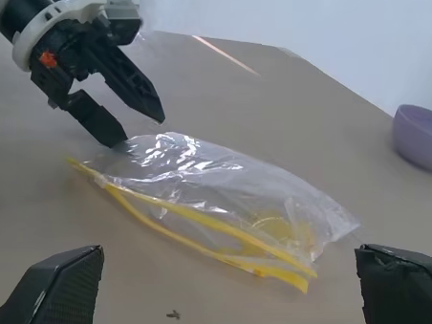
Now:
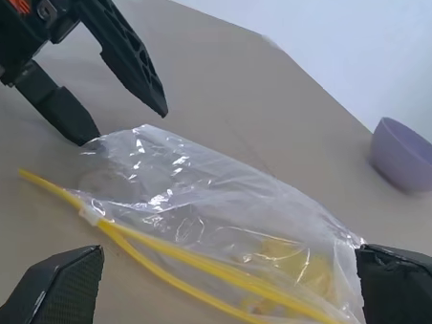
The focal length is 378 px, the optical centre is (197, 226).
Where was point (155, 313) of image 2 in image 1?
[187, 294]
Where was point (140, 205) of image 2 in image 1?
moved
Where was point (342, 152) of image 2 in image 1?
[363, 144]
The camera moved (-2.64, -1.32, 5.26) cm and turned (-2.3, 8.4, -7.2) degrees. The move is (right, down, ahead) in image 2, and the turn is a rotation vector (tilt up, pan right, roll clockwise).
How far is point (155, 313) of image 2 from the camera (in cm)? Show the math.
Same point in image 1: (187, 294)
Lens distortion: small
Corrected for the turn = (187, 294) rotated by (2.3, -8.4, 7.2) degrees = (124, 274)
Shift in y = 274 - 313 = -39 px
Pixels from centre = 274 - 226 = 48 px
Depth = (focal length × move down - pixels from centre × move ahead) / shift = (378 × (-1.32) - 48 × 5.26) / (-39) = (-498.96 - 252.48) / (-39) = -751.44 / (-39) = 19.3 cm
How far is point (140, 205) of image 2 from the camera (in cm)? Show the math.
Same point in image 1: it moved, so can't triangulate
Estimated depth ≈ 23.5 cm
